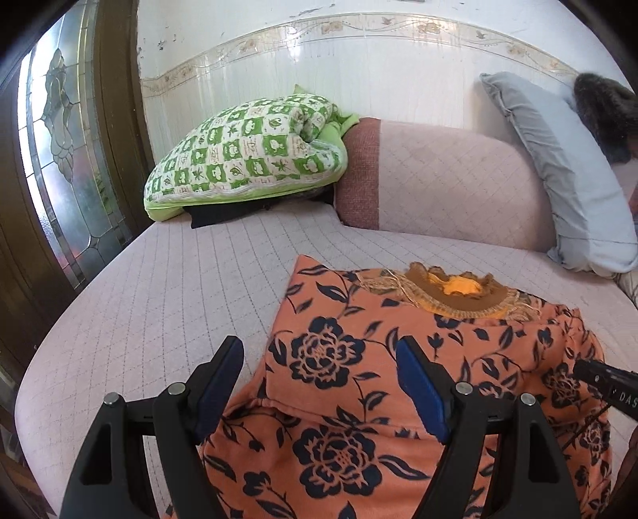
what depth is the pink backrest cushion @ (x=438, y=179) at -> Its depth is about 0.432 meters.
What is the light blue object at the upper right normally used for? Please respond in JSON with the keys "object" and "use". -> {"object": "pillow", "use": "supporting the head or body while resting"}
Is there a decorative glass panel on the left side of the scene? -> Yes, there is.
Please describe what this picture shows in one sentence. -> Black robotic grippers are positioned near an orange garment with a dark floral pattern, which lies on a pale pink quilted sofa with several cushions and a folded green and white checked cloth item at the back.
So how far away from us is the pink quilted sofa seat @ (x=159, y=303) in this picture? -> Maybe 0.340 meters.
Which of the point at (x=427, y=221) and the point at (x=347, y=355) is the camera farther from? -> The point at (x=427, y=221) is the more distant one.
